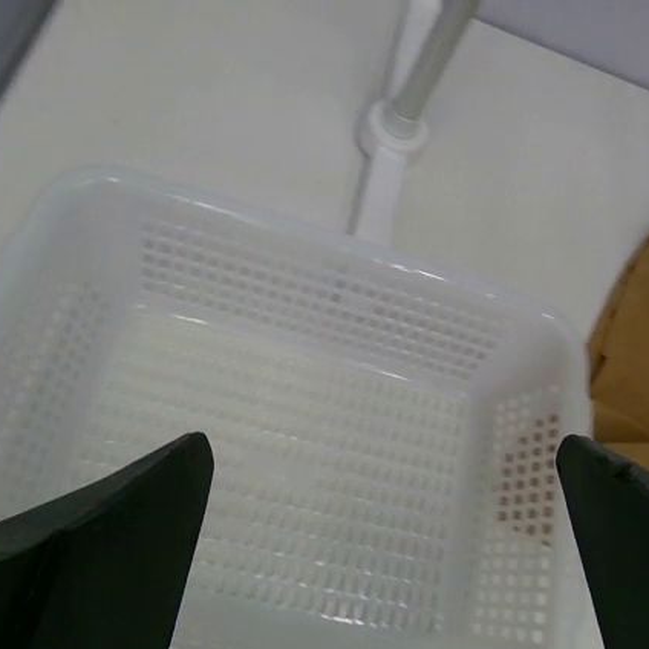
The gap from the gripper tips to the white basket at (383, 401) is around 12.0 in.
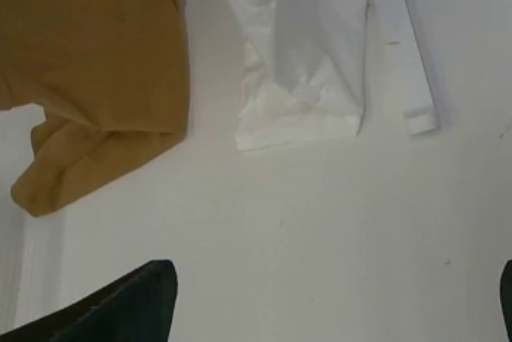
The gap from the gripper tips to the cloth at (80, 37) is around 17.3 in.
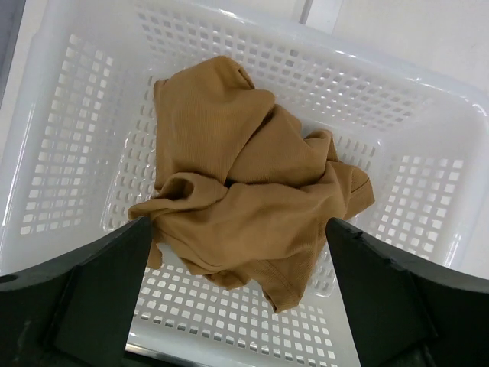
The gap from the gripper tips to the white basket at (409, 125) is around 8.4 in.
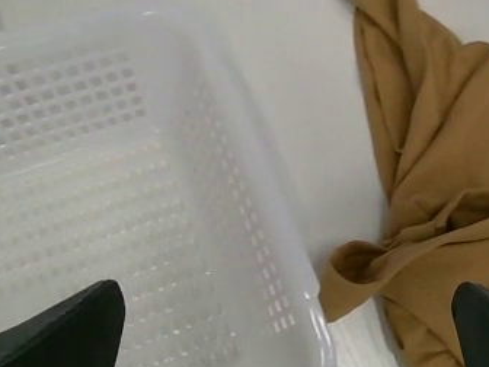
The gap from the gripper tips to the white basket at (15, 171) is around 12.9 in.
